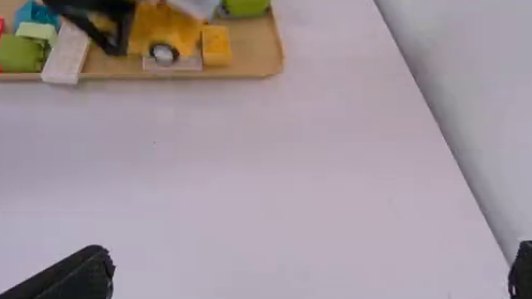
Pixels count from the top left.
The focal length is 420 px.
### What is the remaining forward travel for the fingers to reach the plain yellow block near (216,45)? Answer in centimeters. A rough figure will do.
41 centimeters

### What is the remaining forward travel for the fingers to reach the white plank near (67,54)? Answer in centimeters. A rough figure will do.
35 centimeters

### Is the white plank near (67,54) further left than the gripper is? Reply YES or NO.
YES

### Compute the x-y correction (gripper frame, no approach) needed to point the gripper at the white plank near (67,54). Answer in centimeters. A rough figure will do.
26 centimeters left; 6 centimeters down

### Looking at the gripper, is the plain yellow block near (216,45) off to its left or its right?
left

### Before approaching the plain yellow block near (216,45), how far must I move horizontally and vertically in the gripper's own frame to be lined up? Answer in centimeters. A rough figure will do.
12 centimeters left; 7 centimeters down

